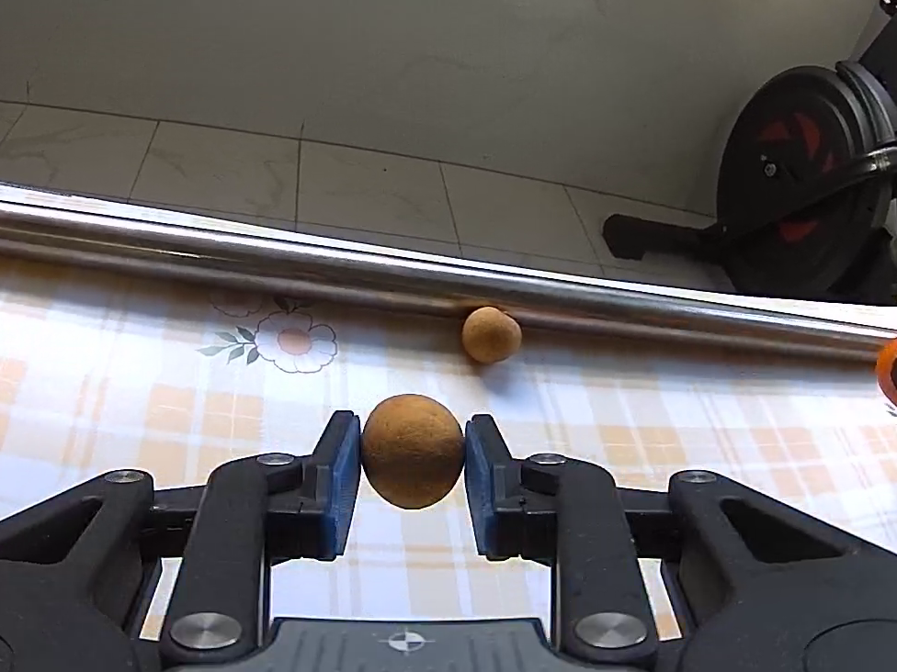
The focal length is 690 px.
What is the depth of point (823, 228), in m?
1.06
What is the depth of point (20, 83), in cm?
120.2
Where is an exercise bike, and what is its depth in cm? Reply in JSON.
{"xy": [826, 211], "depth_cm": 106.0}
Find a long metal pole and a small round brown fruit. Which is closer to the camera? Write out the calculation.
Long metal pole: pixel (352, 273), depth ≈ 33.2 cm
Small round brown fruit: pixel (413, 439), depth ≈ 12.9 cm
Depths: 12.9 < 33.2
Answer: small round brown fruit
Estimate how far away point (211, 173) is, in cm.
122.4
